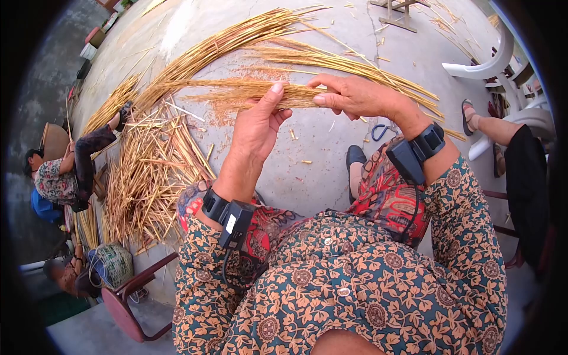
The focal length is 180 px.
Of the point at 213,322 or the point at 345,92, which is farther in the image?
the point at 345,92

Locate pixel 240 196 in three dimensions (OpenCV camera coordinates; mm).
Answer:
(-63, 17, 260)

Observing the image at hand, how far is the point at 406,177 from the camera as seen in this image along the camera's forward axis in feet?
0.721

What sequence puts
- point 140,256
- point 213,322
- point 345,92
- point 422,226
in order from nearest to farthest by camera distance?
point 213,322
point 345,92
point 422,226
point 140,256

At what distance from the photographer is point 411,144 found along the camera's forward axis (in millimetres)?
205

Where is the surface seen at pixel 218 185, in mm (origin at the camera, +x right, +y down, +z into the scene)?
(-93, 2, 250)

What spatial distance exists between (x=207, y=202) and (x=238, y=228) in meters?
0.064

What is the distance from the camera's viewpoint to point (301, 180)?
2.323 ft

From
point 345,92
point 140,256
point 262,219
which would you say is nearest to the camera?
point 345,92

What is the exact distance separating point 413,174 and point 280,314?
24.9cm

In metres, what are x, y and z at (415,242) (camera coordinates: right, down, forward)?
(0.285, 0.125, 0.302)

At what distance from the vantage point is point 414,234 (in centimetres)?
28.7

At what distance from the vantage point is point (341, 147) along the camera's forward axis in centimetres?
69.2

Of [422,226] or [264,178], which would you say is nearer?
[422,226]

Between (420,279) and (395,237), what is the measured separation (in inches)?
6.98

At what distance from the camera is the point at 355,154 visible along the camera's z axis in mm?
661

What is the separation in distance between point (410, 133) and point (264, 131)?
206 mm

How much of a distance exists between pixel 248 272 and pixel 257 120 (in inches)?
11.59

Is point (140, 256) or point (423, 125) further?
point (140, 256)

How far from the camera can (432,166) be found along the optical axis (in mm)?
197

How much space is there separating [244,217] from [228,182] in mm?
57

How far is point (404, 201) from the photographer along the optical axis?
10.96 inches

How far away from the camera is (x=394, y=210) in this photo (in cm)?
30.0
